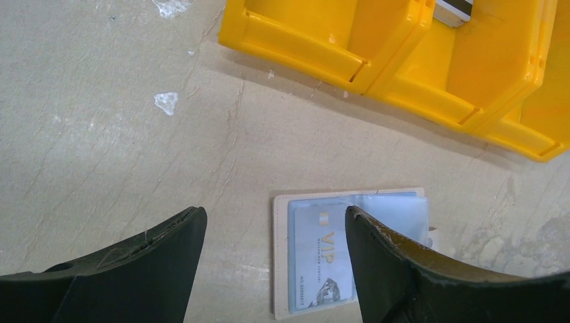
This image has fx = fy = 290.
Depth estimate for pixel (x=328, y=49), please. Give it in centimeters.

20.4 centimeters

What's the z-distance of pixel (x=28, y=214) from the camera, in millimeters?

184 millimeters

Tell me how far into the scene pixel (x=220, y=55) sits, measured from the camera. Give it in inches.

8.8 inches

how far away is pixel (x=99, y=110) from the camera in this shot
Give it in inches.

7.7 inches

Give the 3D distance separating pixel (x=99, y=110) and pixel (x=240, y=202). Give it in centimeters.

11.8 centimeters

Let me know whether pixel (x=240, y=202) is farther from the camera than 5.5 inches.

yes

